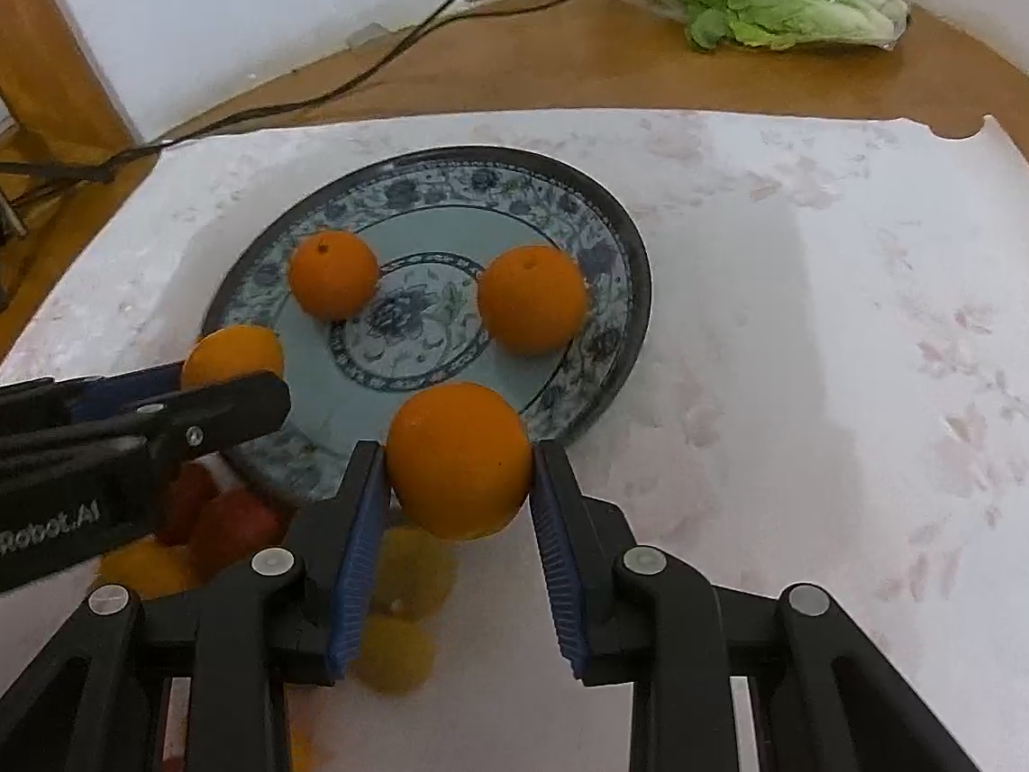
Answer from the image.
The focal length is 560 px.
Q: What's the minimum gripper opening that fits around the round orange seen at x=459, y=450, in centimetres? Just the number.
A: 3.0
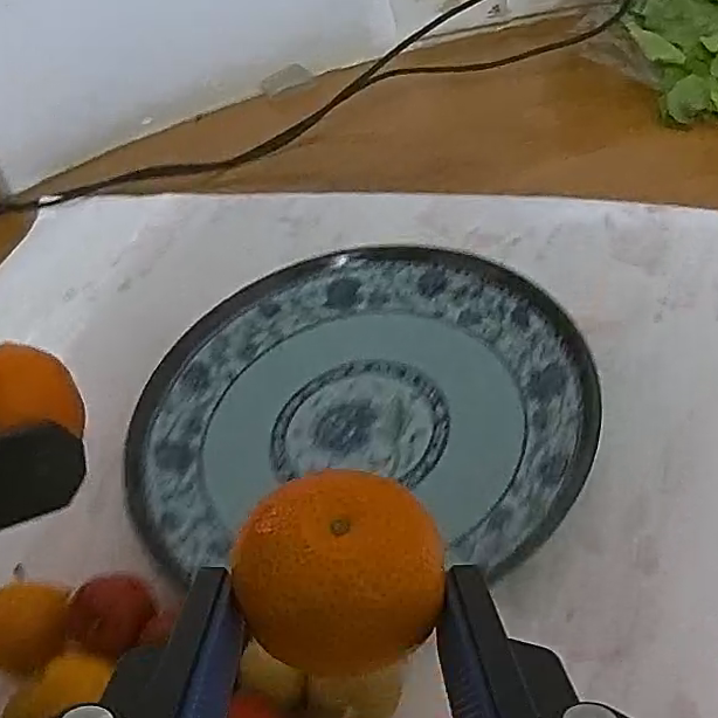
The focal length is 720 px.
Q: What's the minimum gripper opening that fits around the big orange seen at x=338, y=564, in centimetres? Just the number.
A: 3.4
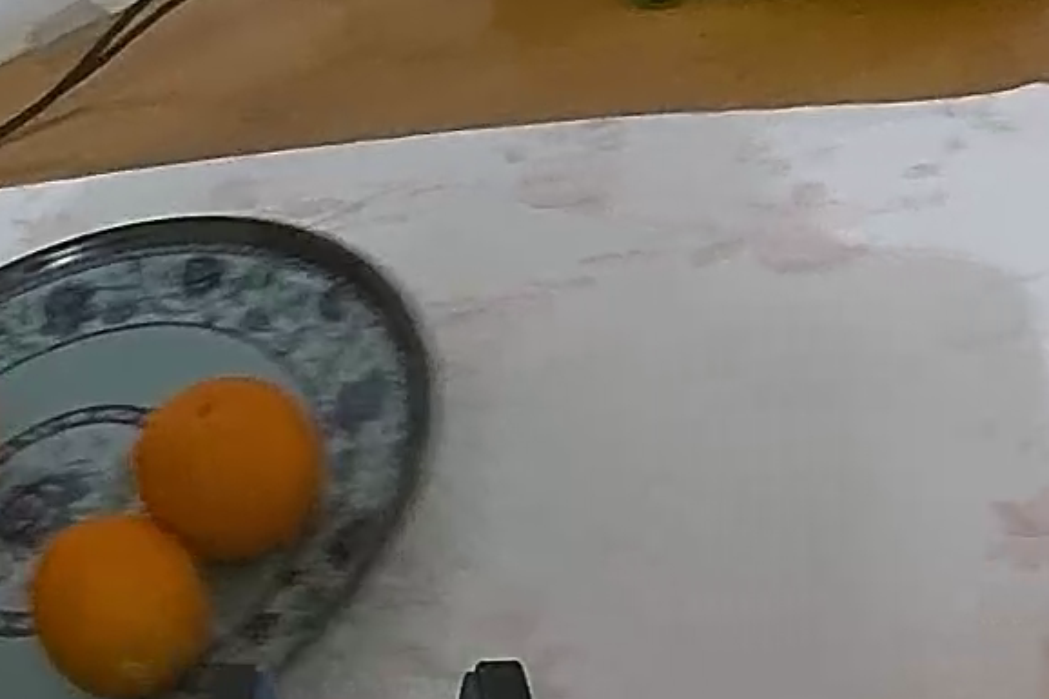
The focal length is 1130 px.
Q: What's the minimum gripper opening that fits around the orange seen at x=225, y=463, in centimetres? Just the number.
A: 3.4
